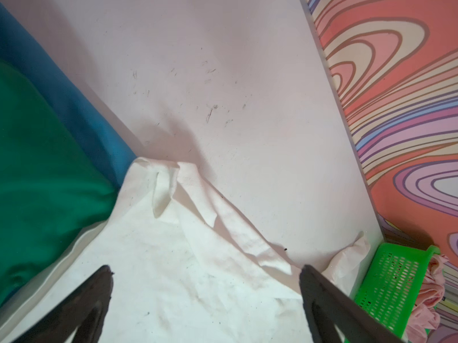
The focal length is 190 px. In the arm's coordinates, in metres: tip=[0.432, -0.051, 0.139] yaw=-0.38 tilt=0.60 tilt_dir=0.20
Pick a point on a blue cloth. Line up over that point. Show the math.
Blue cloth: pixel (1, 35)
Going straight down, the gripper lands at: (143, 203)
Error right in the picture ≈ -0.088 m
Error up in the picture ≈ 0.126 m
Picture right, in the arm's axes = (cos(yaw), sin(yaw)) = (cos(-0.38), sin(-0.38)) = (0.929, -0.371)
Picture up, in the arm's axes = (-sin(yaw), cos(yaw)) = (0.371, 0.929)
Move = error right × picture right + error up × picture up = -0.088 × (0.929, -0.371) + 0.126 × (0.371, 0.929) = (-0.035, 0.150) m
Goal = tip + move = (0.432, -0.051) + (-0.035, 0.150) = (0.397, 0.099) m
Distance to move = √((-0.035)² + 0.150²) = 0.154 m
Lined up before the move (within 0.02 m)? 0.154 ≥ 0.02, so no
